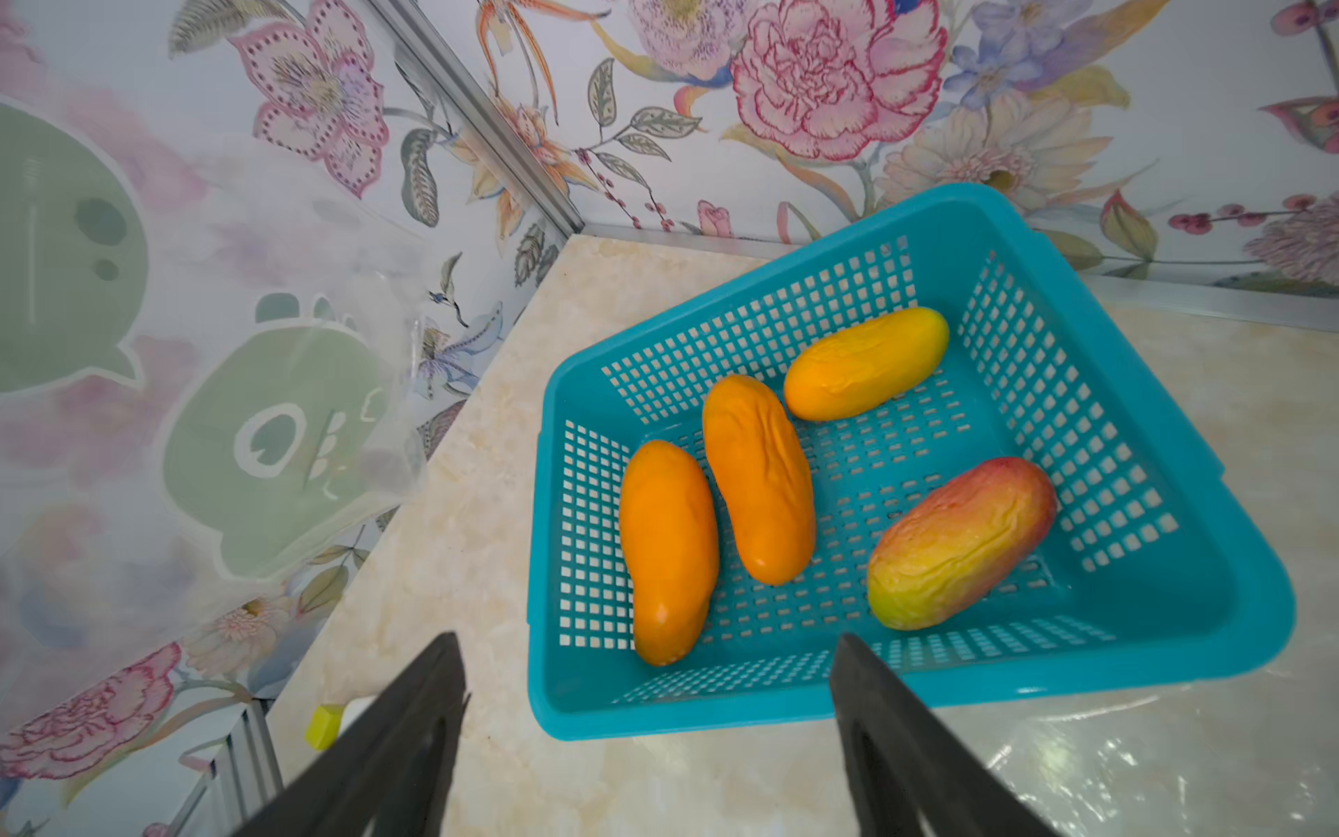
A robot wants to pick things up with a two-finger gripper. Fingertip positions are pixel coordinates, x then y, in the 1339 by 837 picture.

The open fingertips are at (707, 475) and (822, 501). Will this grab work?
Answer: No

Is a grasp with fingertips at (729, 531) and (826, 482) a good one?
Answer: Yes

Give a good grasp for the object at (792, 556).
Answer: [[716, 500], [813, 445]]

